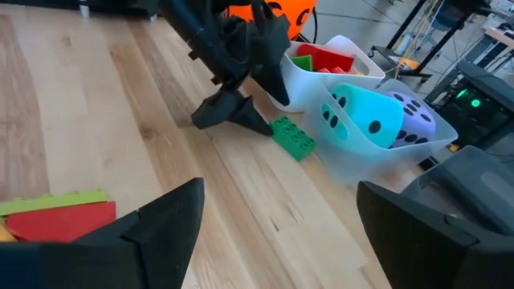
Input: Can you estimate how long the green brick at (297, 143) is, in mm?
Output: Somewhere around 64 millimetres.
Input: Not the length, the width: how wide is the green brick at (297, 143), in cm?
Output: It's about 3.5 centimetres across.
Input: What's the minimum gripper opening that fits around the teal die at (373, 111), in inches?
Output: Approximately 1.9 inches.
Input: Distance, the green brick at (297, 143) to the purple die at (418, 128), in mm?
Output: About 168 millimetres apart.
